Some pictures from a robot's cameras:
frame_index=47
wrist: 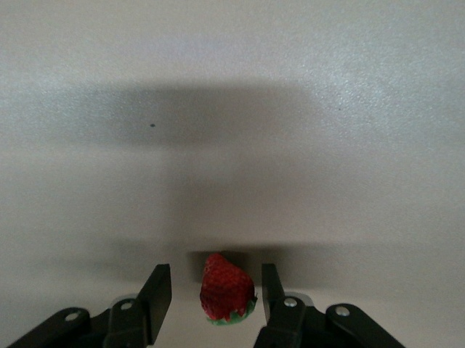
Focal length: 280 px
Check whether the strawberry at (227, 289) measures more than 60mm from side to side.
No
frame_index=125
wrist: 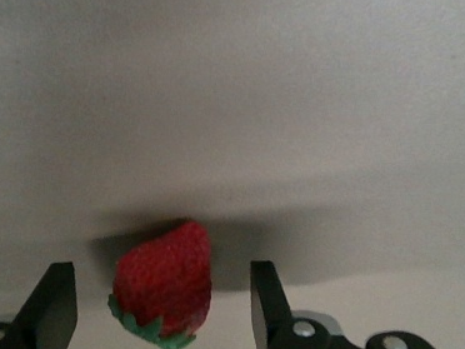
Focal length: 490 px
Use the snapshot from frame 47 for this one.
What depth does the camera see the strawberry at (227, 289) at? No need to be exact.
147mm
